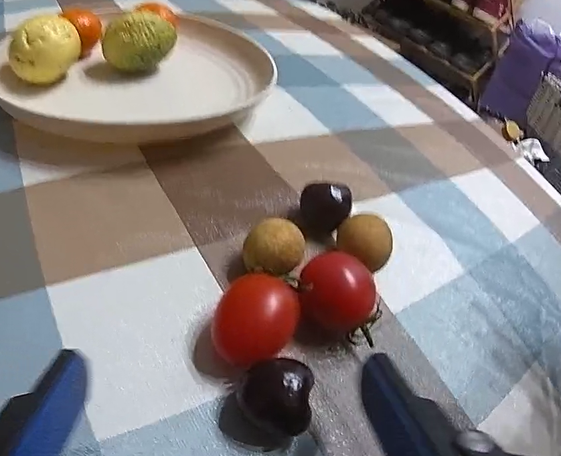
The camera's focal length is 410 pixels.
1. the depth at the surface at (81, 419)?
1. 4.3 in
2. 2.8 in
1.
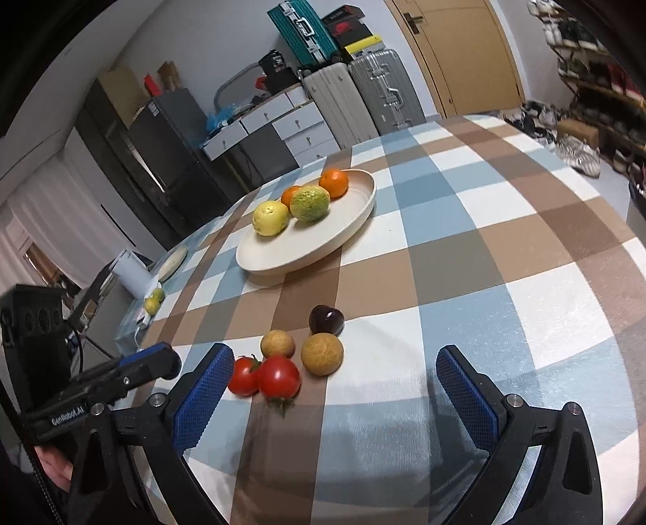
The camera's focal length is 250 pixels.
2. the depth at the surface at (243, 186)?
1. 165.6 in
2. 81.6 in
2.
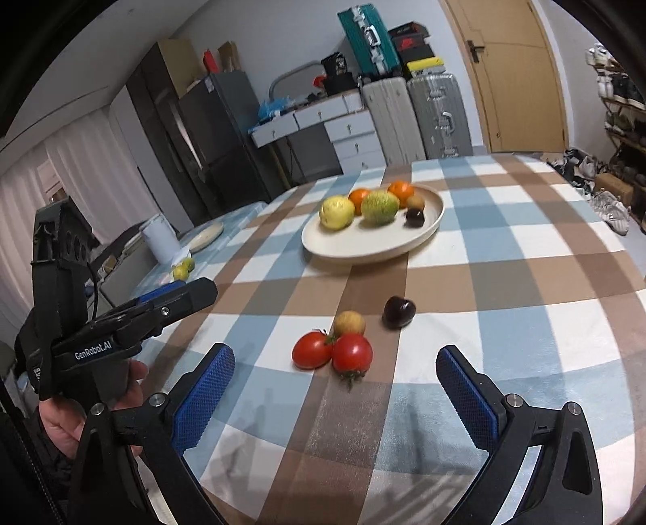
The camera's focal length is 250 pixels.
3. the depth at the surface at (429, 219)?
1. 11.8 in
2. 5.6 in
1.
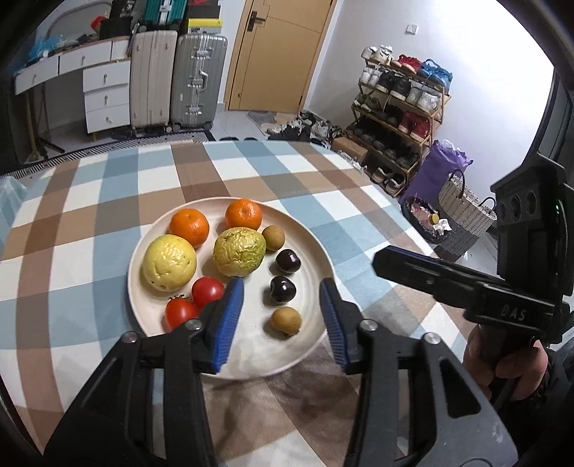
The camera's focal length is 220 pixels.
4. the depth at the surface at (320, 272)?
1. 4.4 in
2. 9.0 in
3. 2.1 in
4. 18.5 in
2.
